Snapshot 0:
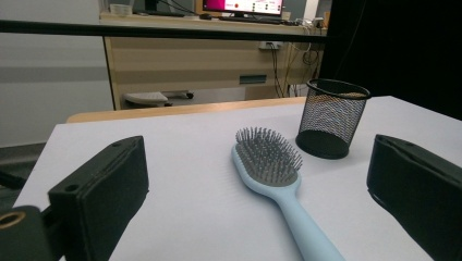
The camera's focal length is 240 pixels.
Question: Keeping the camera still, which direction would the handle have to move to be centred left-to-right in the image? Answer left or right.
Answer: left

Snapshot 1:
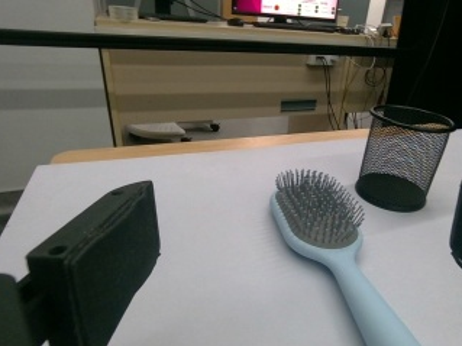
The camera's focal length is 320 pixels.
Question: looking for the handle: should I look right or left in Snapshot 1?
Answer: right

